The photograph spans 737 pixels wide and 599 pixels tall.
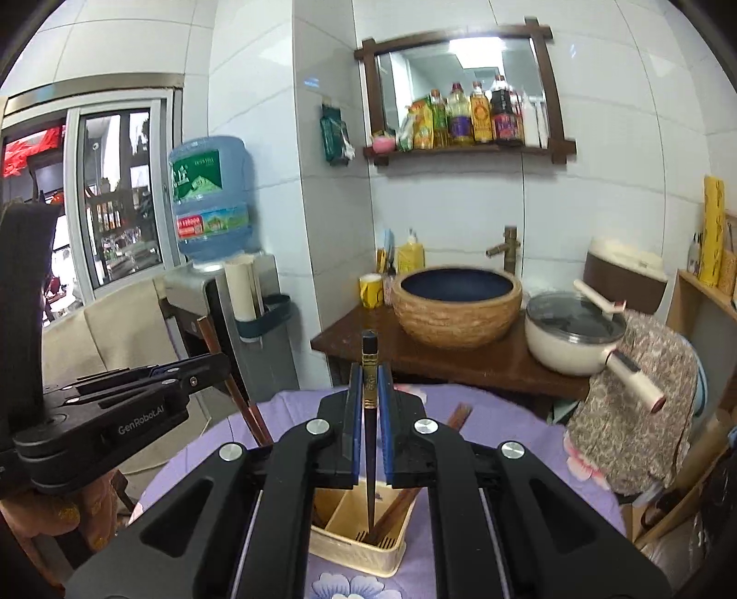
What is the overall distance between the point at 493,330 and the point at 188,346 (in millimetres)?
1032

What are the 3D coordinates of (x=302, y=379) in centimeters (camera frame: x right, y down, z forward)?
(-25.9, 32.8, 107.4)

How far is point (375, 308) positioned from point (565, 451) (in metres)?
0.814

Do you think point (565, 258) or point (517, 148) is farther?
point (565, 258)

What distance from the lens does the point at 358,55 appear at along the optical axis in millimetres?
852

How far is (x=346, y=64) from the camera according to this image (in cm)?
83.3

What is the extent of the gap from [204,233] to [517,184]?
3.355 feet

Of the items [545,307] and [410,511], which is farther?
[545,307]

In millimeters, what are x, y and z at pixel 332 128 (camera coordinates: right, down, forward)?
(-113, -533, 777)

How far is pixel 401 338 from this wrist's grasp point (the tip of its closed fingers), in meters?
0.704

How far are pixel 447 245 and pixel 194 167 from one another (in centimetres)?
90.8

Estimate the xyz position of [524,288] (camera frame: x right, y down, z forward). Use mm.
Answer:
(579, -32, 934)

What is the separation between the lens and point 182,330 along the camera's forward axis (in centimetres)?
88.2

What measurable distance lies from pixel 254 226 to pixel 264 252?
10.1cm

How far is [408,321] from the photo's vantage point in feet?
2.436

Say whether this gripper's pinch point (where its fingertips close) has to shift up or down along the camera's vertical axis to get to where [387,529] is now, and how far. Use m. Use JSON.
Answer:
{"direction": "down", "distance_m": 0.191}

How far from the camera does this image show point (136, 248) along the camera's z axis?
0.797m

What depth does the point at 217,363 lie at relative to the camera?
160 millimetres

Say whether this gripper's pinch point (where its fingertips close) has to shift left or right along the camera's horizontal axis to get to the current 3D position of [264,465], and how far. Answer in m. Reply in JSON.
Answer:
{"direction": "left", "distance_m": 0.030}

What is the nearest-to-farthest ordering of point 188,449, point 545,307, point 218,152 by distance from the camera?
point 188,449
point 545,307
point 218,152

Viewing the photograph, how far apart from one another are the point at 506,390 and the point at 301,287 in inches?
26.66

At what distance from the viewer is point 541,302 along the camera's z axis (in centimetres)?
64.6

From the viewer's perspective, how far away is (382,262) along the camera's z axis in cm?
110.7

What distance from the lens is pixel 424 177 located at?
38.58 inches

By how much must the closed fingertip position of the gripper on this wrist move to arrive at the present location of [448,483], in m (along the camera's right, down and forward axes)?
(0.018, 0.007, -0.075)

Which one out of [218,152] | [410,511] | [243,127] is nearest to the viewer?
[410,511]
